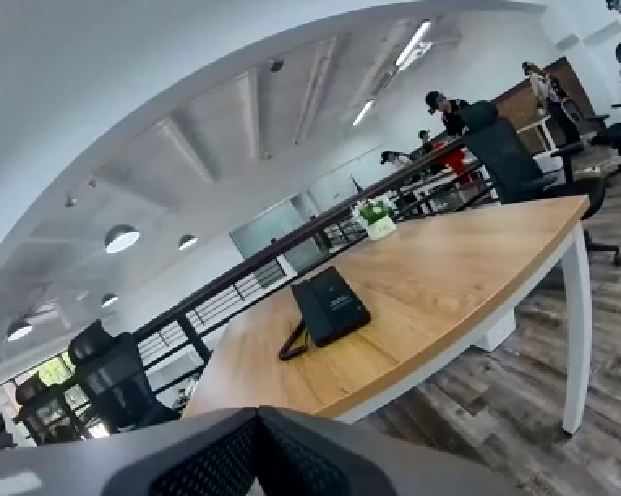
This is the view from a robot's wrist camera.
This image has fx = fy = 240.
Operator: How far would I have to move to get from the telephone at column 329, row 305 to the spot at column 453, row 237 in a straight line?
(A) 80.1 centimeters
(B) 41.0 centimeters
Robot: B
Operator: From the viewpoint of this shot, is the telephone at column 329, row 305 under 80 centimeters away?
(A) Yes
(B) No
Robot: A
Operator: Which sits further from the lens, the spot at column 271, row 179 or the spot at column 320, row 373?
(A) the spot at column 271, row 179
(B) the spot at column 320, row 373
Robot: A
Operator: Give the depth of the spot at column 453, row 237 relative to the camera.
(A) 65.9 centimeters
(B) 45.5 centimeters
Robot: A
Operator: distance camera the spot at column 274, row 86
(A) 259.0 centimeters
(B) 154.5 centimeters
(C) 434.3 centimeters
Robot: C
